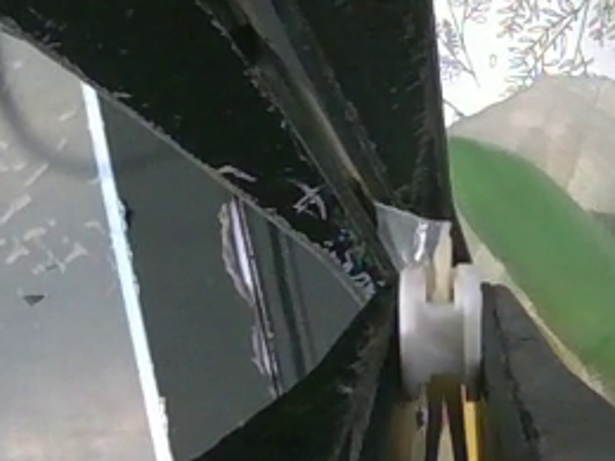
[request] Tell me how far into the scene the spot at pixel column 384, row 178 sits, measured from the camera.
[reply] About 14.4 cm from the camera.
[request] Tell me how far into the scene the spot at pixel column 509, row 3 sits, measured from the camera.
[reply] About 39.3 cm from the camera.
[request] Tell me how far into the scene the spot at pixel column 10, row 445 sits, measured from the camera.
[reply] About 51.5 cm from the camera.
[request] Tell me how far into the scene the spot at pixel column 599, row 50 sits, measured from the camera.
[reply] About 37.8 cm from the camera.
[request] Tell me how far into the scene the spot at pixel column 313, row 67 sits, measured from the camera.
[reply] About 13.1 cm from the camera.
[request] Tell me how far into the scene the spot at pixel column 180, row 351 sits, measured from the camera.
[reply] About 46.7 cm from the camera.
